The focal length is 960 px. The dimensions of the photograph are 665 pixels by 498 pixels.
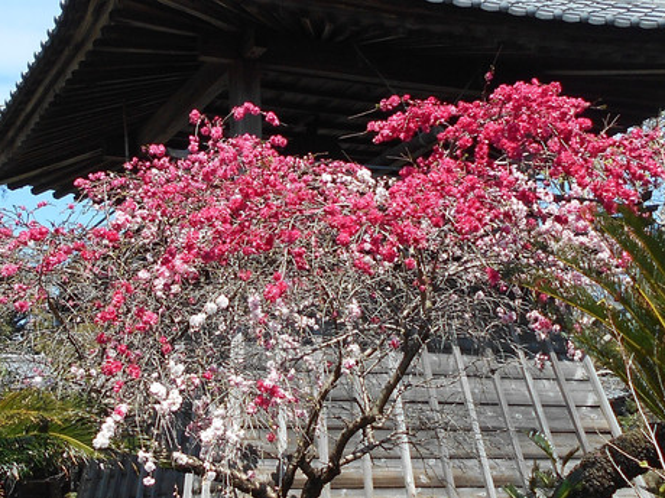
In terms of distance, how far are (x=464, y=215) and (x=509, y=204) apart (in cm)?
77

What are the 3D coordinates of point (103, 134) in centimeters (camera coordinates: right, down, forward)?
(-262, -131, 1068)

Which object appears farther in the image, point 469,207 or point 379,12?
point 379,12

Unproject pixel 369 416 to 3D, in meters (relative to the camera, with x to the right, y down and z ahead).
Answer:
(0.20, 1.00, 5.84)

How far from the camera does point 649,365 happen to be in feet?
18.0

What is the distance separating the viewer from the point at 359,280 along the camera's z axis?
6.42m

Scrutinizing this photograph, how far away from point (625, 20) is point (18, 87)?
5434 millimetres

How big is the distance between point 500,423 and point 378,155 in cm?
310

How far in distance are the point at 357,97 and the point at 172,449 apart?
4.61 metres

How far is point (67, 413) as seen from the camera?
19.2ft

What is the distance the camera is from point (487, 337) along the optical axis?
8047 mm

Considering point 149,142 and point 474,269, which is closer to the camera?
point 474,269

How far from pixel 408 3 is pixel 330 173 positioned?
164cm

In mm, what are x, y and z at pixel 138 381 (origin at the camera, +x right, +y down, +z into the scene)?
(-1282, 877, 6189)

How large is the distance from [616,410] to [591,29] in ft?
12.4

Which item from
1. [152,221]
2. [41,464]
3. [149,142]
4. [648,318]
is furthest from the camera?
[41,464]

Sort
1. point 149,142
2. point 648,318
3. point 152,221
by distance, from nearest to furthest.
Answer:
1. point 648,318
2. point 152,221
3. point 149,142

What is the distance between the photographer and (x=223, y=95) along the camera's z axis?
8.59 metres

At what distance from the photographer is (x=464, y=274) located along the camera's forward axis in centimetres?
640

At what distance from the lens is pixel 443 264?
6242mm

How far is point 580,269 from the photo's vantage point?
5624 mm

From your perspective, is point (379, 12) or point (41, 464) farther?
point (41, 464)

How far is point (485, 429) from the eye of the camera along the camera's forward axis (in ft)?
27.6
